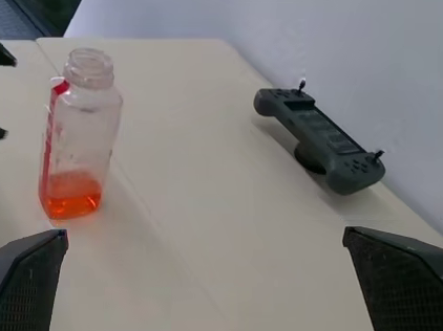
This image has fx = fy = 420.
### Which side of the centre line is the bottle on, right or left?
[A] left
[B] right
[A] left

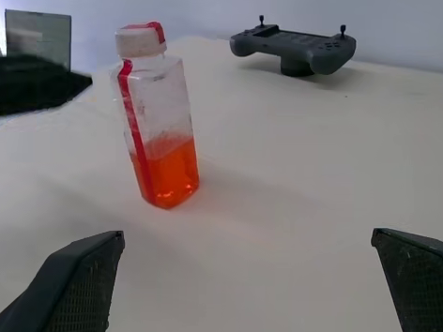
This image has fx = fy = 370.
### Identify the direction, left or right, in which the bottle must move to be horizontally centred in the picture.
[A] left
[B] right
[B] right

